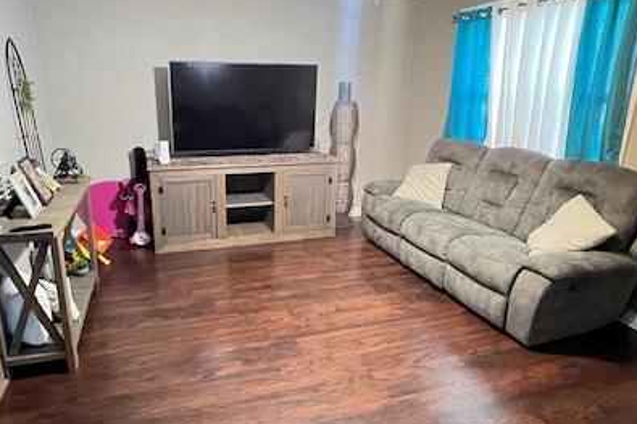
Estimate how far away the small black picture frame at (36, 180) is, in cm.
235.9
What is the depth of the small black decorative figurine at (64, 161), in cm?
297.5
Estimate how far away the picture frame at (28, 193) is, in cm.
211.3
